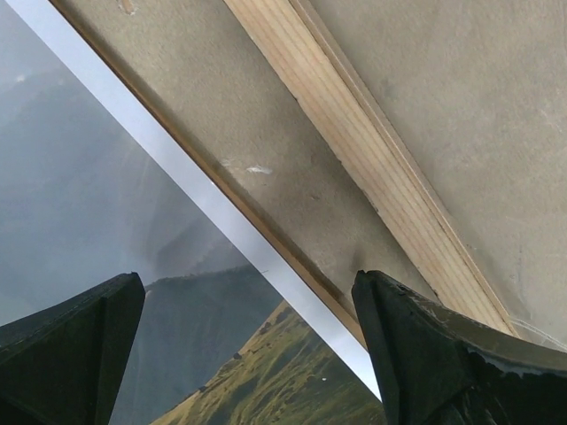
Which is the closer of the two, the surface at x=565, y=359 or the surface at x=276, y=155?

the surface at x=565, y=359

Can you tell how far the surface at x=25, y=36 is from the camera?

130 mm

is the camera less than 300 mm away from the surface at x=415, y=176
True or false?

true

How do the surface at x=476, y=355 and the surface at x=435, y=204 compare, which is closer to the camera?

the surface at x=476, y=355

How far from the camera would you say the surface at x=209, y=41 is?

128 mm

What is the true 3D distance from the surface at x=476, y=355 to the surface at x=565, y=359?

14 mm

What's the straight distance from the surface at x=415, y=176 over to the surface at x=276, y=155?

50 mm

